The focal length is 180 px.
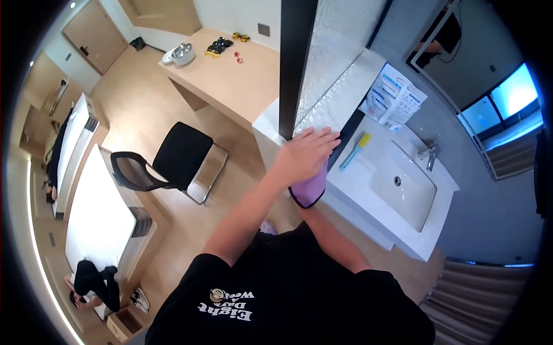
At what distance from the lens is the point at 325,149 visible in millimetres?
400

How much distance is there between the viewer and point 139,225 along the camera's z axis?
103.3cm

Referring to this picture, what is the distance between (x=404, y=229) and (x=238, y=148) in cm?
136.6

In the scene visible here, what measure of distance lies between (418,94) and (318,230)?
703mm

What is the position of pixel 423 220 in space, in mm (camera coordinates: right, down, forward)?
(766, 250, 683)

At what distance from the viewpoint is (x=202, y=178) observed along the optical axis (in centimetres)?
157.2

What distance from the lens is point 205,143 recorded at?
45.71 inches

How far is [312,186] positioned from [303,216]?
0.098 metres

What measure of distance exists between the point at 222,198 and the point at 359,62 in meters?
1.407

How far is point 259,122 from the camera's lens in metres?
0.440

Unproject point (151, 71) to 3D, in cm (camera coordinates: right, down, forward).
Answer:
(-204.8, -164.1, 193.6)

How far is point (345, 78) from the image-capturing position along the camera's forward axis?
481 millimetres

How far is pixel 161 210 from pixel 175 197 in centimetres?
24.5

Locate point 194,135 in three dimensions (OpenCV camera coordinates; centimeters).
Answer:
(-61.6, -27.9, 117.4)

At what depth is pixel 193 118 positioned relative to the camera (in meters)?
1.632

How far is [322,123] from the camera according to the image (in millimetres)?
442

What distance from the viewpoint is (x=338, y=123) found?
0.444 meters

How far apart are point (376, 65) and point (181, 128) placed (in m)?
1.311
